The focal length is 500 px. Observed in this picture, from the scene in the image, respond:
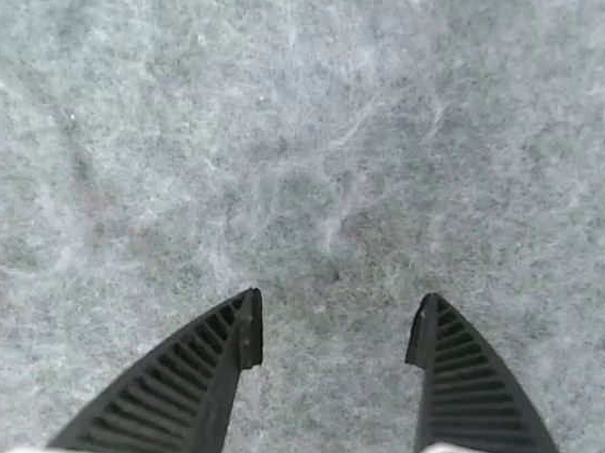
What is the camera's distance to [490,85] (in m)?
0.156

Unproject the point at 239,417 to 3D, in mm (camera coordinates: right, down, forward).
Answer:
(-19, 58, 152)

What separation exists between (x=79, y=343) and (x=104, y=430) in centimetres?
7.7

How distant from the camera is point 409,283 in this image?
6.17 inches

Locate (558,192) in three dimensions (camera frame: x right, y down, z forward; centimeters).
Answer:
(8.0, -1.1, 16.0)

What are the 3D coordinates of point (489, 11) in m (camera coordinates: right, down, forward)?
(0.057, -0.066, 0.155)

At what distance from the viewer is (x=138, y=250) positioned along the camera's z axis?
149mm

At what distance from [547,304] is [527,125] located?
0.186 feet

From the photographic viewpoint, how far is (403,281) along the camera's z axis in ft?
0.513

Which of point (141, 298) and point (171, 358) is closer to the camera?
point (171, 358)

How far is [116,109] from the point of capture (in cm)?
14.7

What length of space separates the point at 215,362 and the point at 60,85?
0.322 ft

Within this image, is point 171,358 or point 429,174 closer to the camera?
point 171,358

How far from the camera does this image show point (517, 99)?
0.516 feet

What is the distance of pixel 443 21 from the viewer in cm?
15.4

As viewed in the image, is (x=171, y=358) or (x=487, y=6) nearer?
(x=171, y=358)

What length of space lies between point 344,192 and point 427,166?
2.7 centimetres

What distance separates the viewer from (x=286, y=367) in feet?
0.502

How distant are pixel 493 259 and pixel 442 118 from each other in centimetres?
4.7

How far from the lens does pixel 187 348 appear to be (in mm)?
103
